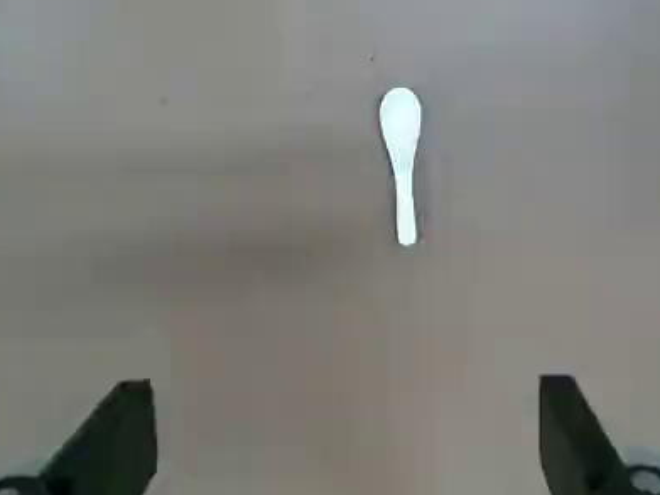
the loose spoon lateral side relative to the gripper: right
TCP approach distance the loose spoon: 44.0 centimetres
